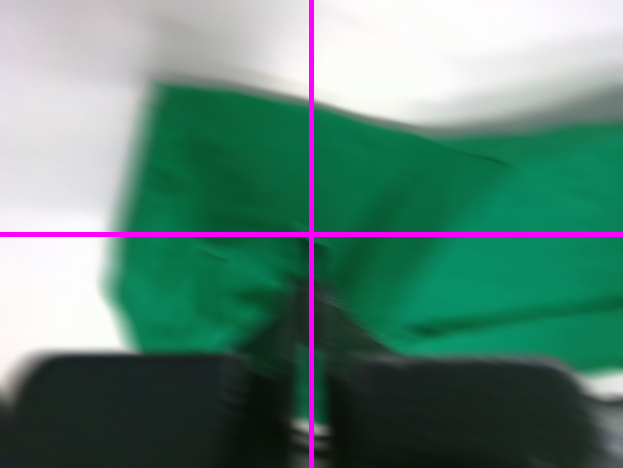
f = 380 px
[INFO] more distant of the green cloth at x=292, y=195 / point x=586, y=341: Point x=586, y=341
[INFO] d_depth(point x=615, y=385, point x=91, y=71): 27.4 centimeters
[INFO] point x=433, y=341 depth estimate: 33.9 centimeters
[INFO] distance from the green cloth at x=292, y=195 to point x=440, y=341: 19.8 centimeters
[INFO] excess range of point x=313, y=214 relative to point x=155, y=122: 4.3 centimeters
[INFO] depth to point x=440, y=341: 34.1 centimeters
